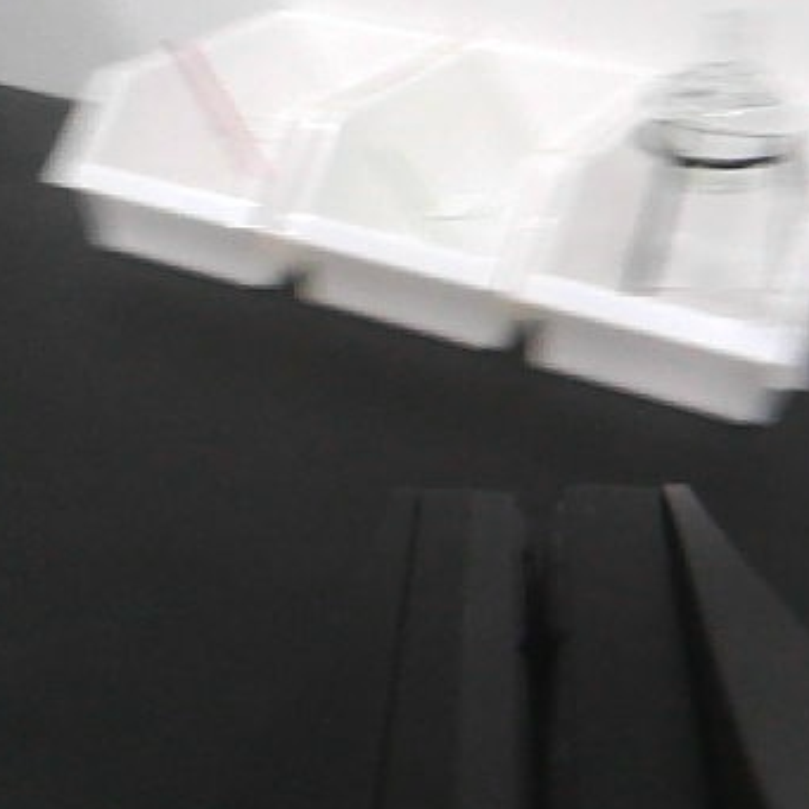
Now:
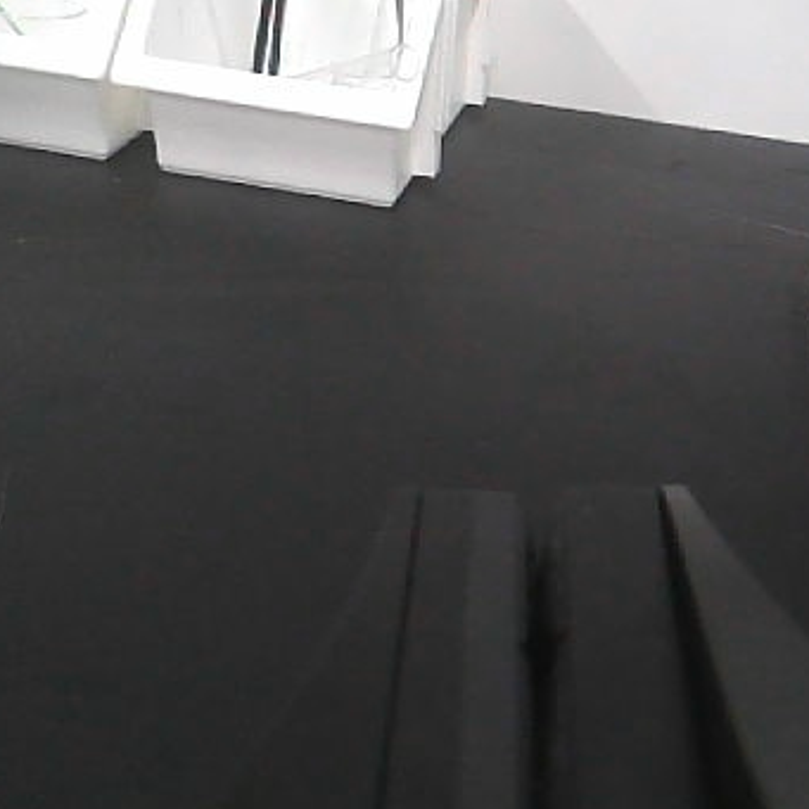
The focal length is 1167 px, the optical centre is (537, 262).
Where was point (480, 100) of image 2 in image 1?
out of view
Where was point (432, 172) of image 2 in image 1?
[807, 387]
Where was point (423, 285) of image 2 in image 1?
[800, 537]
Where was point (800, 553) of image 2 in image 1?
out of view
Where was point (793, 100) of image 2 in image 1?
out of view
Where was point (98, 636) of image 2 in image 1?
out of view
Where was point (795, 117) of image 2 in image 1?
out of view
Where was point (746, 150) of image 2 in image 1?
out of view
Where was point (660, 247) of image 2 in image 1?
out of view
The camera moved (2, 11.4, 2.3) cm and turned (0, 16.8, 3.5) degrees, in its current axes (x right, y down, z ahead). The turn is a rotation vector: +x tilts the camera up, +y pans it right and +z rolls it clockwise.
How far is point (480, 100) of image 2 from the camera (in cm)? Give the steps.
Match in image 1: out of view, so can't triangulate
Depth ~ 76.7 cm
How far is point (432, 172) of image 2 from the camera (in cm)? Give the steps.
Match in image 1: (807, 387)
Lens distortion: small
Corrected for the turn = (807, 387) rotated by (0, -16.8, -3.5) degrees = (467, 378)
Parallax in y = 378 - 172 = 206 px
Pixels from centre = 378 - 262 = 116 px
Depth = (focal length * move down - pixels from centre * move ahead) / parallax = (1167 * 11.4 - 116 * 2.3) / 206 = (13303.8 - 266.8) / 206 = 13037 / 206 = 63.3 cm
